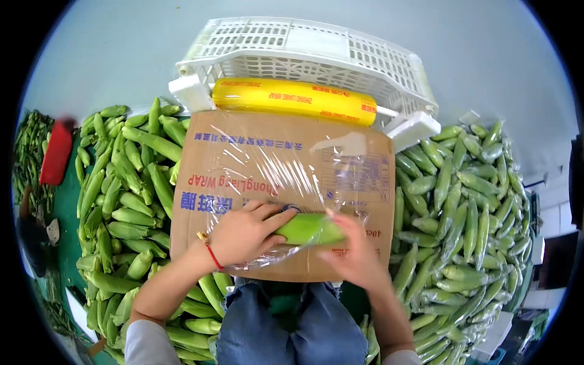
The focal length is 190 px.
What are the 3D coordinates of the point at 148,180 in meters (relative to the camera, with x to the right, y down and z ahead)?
(-0.516, -0.009, 0.493)

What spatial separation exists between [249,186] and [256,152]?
0.071 meters

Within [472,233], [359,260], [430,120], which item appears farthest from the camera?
[472,233]

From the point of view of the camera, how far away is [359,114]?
0.433 metres

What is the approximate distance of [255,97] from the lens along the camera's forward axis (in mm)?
406

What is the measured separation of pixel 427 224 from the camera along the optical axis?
0.549m

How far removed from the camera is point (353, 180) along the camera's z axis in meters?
0.390

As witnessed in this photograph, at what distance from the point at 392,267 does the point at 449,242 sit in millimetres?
241

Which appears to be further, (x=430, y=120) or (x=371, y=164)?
(x=371, y=164)

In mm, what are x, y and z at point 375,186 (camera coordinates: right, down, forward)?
(175, 9, 400)

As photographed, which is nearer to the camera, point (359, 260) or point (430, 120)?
point (359, 260)

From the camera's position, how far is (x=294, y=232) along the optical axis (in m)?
0.315

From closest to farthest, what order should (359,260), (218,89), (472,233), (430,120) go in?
(359,260), (430,120), (218,89), (472,233)

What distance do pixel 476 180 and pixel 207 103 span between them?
0.955 meters

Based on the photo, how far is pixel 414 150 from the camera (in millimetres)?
656

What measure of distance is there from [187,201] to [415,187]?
0.662 m

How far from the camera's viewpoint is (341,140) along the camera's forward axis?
1.305 ft

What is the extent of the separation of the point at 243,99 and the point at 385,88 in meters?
0.400

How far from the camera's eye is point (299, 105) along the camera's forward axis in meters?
0.415

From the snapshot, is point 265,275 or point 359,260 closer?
point 359,260

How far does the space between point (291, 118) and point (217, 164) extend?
7.28 inches

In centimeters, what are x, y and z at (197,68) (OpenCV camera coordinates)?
(-21.5, -24.3, 30.3)

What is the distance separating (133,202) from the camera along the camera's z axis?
48.7 cm
